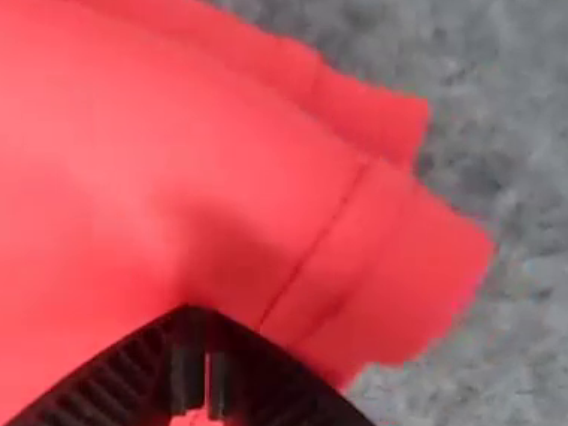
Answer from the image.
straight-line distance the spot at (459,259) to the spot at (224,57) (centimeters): 5.4
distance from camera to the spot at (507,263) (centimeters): 13.8
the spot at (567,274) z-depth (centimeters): 13.9
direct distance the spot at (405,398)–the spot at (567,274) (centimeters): 4.4
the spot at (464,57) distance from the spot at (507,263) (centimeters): 4.4
